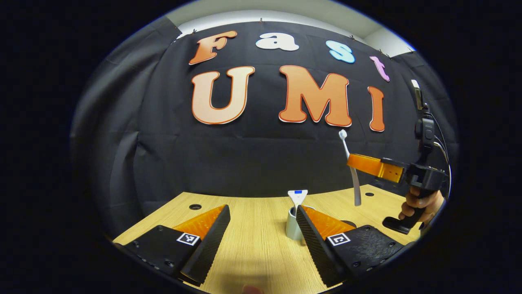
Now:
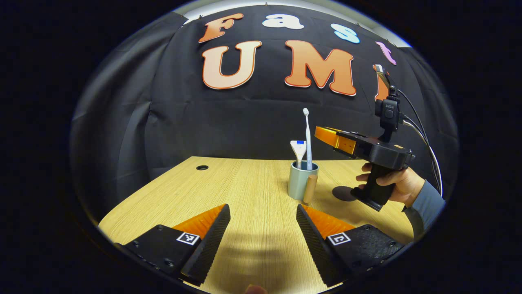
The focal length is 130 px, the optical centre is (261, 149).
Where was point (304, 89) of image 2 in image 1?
[299, 124]
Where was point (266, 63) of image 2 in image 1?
[260, 95]
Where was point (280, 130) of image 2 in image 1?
[276, 171]
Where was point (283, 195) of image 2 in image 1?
[281, 237]
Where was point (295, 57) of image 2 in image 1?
[289, 87]
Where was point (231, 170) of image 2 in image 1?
hidden
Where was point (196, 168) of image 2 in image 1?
[189, 207]
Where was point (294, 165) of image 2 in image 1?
[292, 212]
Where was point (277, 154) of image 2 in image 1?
[272, 192]
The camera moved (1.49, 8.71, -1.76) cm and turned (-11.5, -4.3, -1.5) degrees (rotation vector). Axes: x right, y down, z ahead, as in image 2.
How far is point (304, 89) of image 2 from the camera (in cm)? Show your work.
In image 1: (299, 124)
Lens distortion: too large to triangulate
Estimated depth ≈ 51.9 cm
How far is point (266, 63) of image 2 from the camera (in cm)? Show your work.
In image 1: (260, 95)
Lens distortion: too large to triangulate
Estimated depth ≈ 49.0 cm
